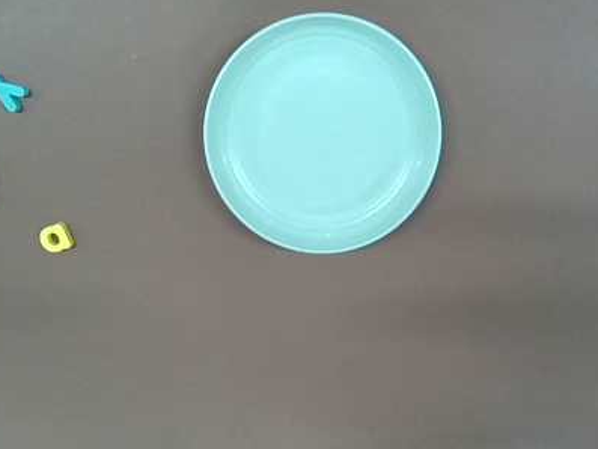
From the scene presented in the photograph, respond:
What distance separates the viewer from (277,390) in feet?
1.906

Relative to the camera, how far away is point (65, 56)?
50.4 centimetres

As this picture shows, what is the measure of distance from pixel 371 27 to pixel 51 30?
26.4cm

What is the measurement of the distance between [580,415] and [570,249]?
18.5 centimetres

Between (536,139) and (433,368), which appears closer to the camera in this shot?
(536,139)

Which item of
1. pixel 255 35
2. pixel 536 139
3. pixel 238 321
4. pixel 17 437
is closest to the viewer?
pixel 255 35

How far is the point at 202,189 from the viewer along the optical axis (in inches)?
20.89

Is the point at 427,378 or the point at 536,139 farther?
the point at 427,378

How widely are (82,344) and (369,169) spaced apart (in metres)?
0.326

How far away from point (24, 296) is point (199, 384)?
187mm

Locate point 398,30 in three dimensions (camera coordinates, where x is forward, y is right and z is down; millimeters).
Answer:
(494, 83, -161)

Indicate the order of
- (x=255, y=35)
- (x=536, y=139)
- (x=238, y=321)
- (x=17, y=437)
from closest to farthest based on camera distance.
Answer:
(x=255, y=35)
(x=536, y=139)
(x=238, y=321)
(x=17, y=437)

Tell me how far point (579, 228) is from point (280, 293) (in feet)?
0.938

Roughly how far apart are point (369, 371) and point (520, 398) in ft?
0.524

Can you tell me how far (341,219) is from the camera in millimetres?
526

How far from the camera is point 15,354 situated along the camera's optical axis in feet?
1.890

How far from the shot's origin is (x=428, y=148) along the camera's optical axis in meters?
0.496

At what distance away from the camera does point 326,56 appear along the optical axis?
49.3 cm

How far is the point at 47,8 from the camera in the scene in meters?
0.494

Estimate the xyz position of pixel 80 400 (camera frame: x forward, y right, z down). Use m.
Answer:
(0.588, -0.221, 0.178)

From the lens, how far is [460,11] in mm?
489

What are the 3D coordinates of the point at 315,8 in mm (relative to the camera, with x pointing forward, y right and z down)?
(491, 14, -178)

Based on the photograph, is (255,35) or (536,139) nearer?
(255,35)
